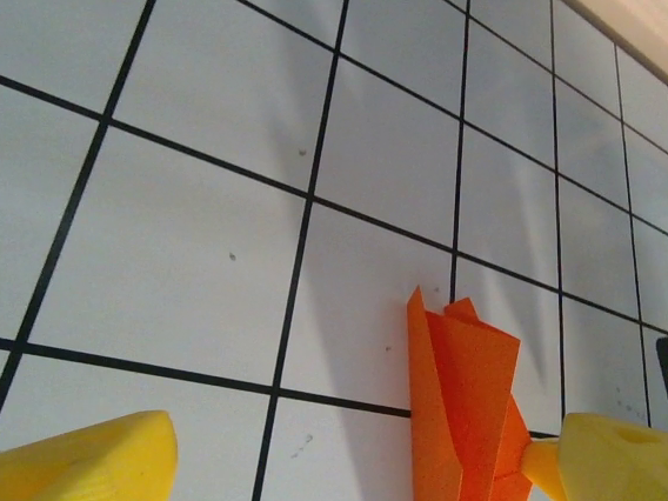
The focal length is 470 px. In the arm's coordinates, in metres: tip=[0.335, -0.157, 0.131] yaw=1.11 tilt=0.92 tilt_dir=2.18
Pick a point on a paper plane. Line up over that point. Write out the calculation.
Paper plane: at (461, 428)
Spot straight below the gripper: (206, 425)
Error right in the picture ≈ 0.113 m
Error up in the picture ≈ -0.001 m
Picture right, in the arm's axes = (cos(yaw), sin(yaw)) = (cos(1.11), sin(1.11)) = (0.445, 0.896)
Picture up, in the arm's axes = (-sin(yaw), cos(yaw)) = (-0.896, 0.445)
Move = error right · picture right + error up · picture up = 0.113 · (0.445, 0.896) + (-0.001) · (-0.896, 0.445) = (0.051, 0.101) m
New position = tip + move = (0.335, -0.157) + (0.051, 0.101) = (0.386, -0.056) m
Length of the move = √(0.051² + 0.101²) = 0.113 m
Lined up to begin with (within 0.02 m)? 0.113 ≥ 0.02, so no
